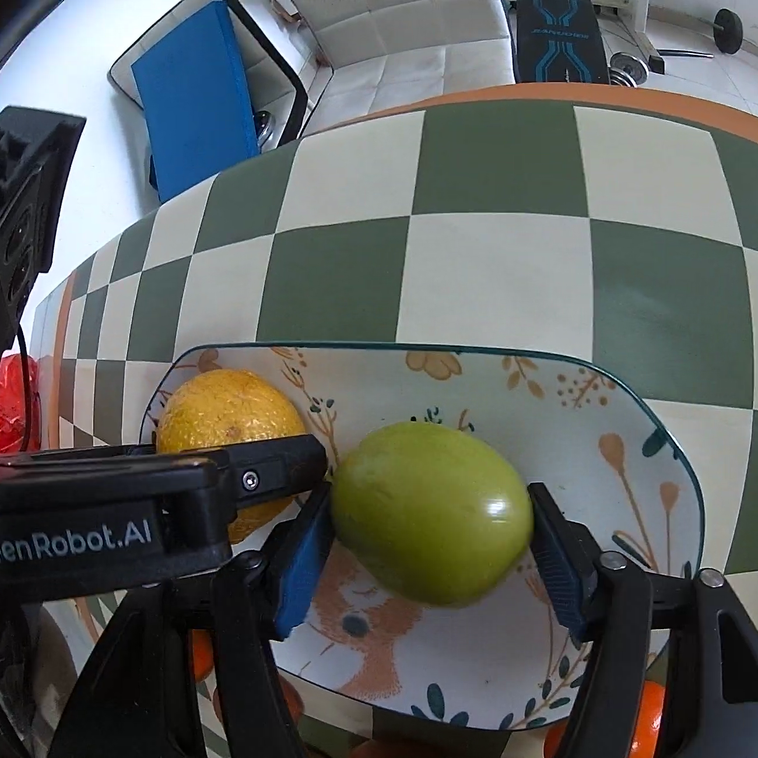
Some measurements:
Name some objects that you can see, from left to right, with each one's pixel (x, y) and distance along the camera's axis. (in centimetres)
- yellow orange fruit: [223, 406]; 10.7 cm
- white patterned plate: [504, 660]; 11.9 cm

